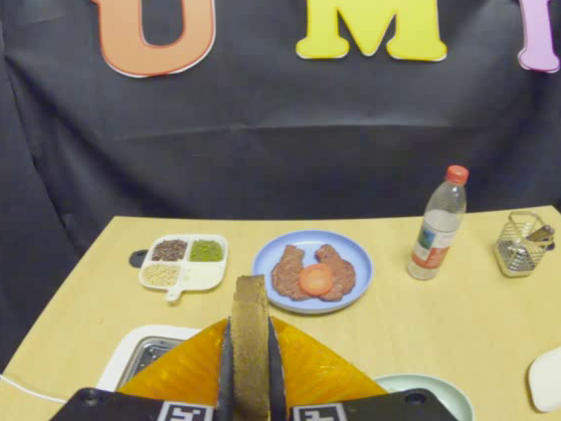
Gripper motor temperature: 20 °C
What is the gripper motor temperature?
20 °C
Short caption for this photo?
Robot gripper over a food-laden table
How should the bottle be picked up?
Grip its body gently, keeping it upright
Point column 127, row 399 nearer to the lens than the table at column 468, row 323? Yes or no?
yes
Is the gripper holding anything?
The gripper doesn't appear to be holding any of the items on the table.
